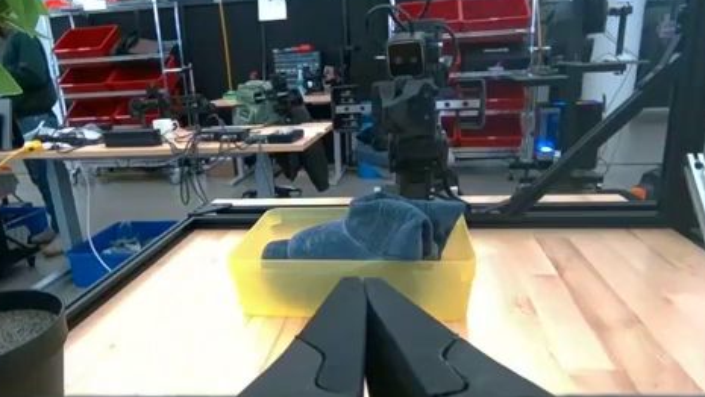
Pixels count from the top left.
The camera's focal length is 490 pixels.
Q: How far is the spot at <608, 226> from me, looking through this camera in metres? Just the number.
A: 0.76
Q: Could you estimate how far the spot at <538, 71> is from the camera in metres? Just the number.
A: 4.54
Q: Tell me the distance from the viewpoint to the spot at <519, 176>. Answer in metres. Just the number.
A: 4.48
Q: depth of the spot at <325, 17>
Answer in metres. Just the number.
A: 5.01
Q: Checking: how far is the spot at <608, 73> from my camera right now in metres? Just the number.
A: 4.41
